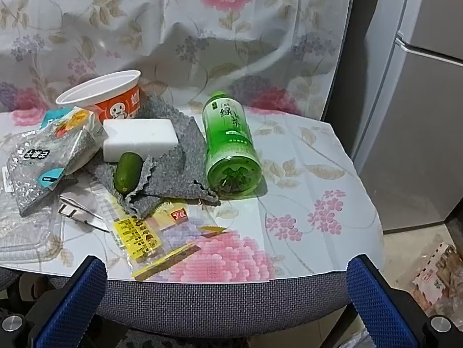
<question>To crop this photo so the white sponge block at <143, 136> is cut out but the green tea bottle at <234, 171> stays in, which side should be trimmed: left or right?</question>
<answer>left</answer>
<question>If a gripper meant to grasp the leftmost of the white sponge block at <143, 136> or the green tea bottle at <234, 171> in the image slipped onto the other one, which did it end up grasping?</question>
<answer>the green tea bottle</answer>
